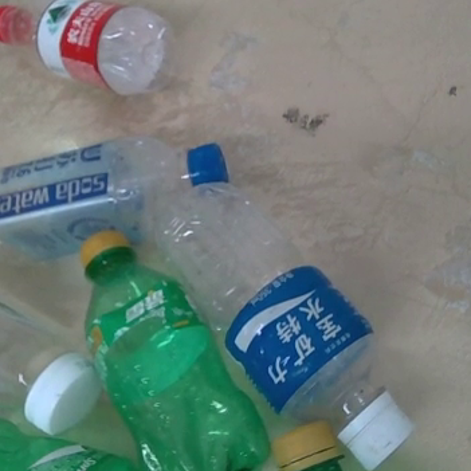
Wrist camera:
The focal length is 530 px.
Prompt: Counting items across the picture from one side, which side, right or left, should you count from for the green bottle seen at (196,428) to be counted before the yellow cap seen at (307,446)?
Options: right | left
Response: left

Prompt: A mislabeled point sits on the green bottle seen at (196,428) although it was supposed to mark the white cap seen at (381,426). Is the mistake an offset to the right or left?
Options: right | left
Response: left

